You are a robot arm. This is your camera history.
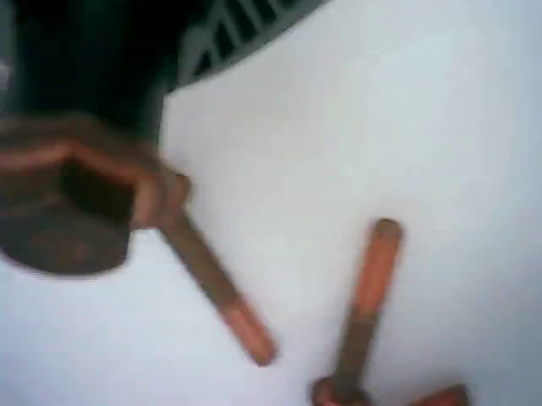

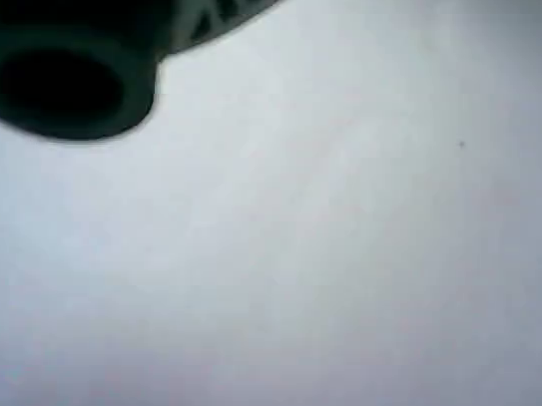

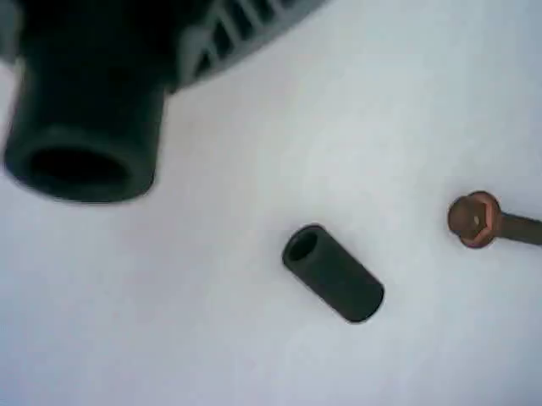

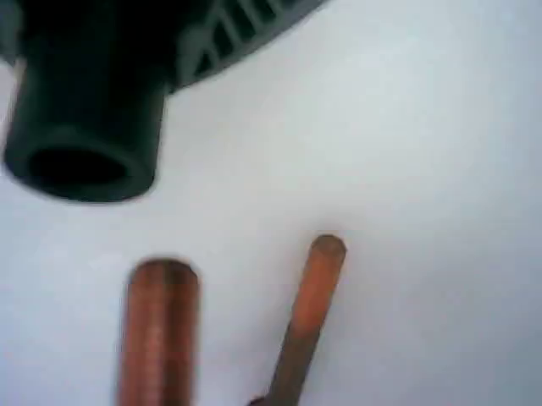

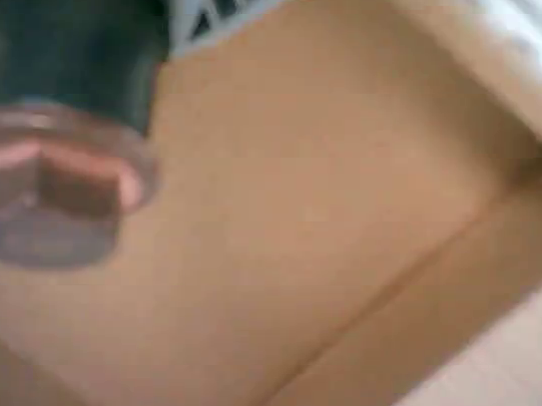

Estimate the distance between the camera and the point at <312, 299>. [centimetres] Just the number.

18.1

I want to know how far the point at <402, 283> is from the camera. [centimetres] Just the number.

17.6

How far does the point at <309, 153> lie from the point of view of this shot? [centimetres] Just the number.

16.2

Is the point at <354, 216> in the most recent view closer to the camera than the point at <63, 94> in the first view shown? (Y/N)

N

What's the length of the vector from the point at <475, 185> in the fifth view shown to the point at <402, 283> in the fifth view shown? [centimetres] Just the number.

4.6

